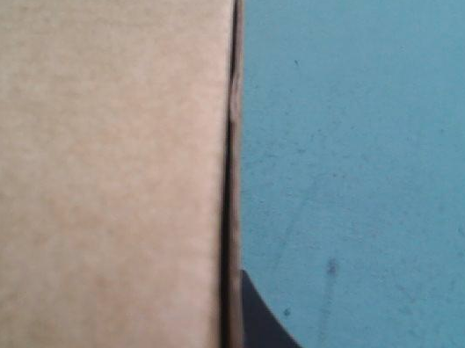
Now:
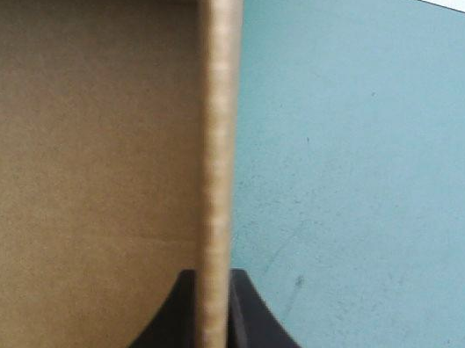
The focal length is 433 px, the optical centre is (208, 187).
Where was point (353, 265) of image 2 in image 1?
[405, 227]
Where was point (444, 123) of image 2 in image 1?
out of view
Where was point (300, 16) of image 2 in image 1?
out of view
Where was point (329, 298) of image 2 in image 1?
[382, 284]
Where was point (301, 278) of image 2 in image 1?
[333, 262]
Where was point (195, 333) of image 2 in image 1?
on the gripper
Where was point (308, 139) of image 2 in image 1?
[295, 61]
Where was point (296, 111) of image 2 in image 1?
[270, 27]
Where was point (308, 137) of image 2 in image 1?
[296, 59]
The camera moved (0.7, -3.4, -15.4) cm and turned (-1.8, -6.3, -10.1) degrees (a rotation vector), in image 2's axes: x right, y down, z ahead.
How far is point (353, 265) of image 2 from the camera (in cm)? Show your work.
Match in image 1: (405, 227)
Lens distortion: small
With the camera's turn undone = (405, 227) rotated by (1.8, 6.3, 10.1) degrees = (455, 255)
Parallax in x = 455 - 353 = 102 px
Pixels from centre = 455 - 208 = 247 px
Depth = (focal length · move right - pixels from centre · move ahead) / parallax = (433 · 0.7 - 247 · (-15.4)) / 102 = (303.1 - (-3803.8)) / 102 = 4106.9 / 102 = 40.3 cm
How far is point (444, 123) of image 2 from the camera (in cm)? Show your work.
Match in image 1: out of view, so can't triangulate
Estimated depth ≈ 45.0 cm
